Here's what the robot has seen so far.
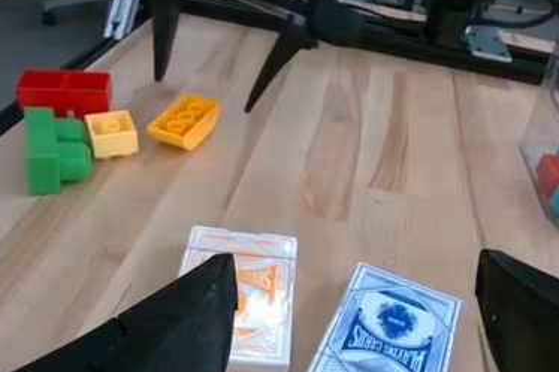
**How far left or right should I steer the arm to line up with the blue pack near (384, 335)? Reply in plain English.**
It comes to 0.023 m to the right.

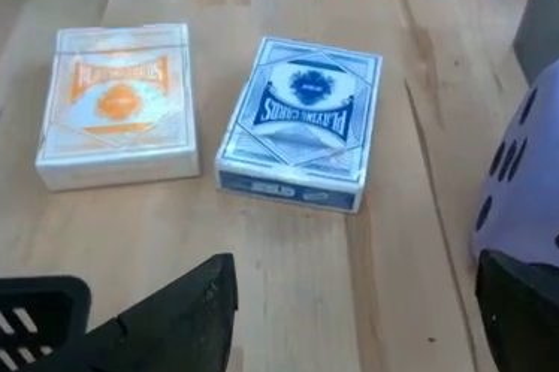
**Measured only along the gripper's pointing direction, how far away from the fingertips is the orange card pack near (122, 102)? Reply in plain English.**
0.133 m or so.

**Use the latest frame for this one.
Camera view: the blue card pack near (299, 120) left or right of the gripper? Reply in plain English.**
Confirmed: left.

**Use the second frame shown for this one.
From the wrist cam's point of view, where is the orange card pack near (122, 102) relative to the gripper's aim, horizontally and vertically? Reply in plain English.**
Correction is 0.104 m to the left and 0.018 m up.

